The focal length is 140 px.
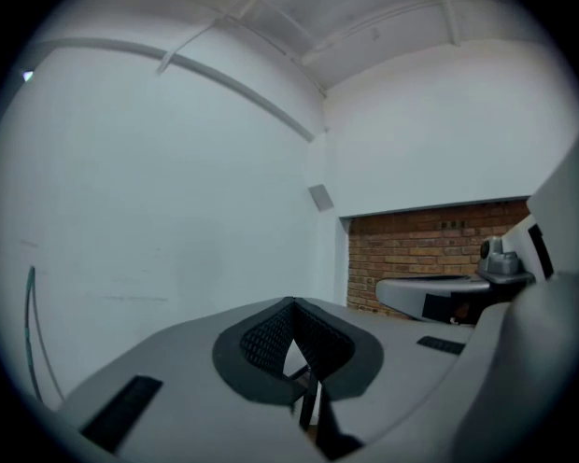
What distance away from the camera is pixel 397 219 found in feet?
2.925

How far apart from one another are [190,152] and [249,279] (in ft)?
2.279

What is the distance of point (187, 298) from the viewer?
19.52 inches

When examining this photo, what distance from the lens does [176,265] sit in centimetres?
48.3

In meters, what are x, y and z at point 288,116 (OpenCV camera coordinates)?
(-0.012, -0.892, 0.905)

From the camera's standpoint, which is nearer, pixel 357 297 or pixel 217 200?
pixel 217 200

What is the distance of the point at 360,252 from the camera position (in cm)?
107.7

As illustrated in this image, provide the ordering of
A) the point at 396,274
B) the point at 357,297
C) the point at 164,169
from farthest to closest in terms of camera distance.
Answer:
the point at 357,297
the point at 396,274
the point at 164,169

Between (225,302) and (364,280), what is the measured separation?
0.999 m

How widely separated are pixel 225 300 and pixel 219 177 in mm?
597

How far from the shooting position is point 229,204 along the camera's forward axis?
2.153 feet

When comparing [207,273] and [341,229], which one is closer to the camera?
[207,273]

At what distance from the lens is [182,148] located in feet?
1.624

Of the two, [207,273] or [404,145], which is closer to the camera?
[207,273]

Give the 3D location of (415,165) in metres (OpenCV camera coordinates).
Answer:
(0.837, -0.437, 0.699)

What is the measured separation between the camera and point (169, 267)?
0.462m

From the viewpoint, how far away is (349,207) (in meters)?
1.030

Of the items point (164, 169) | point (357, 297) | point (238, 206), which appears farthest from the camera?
point (357, 297)

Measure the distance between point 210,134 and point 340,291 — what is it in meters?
1.368

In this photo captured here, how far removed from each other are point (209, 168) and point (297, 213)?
0.618 meters

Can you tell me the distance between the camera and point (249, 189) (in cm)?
73.7

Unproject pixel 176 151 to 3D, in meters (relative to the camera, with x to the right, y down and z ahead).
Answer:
(-0.504, -0.356, 0.479)

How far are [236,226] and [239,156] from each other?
390mm
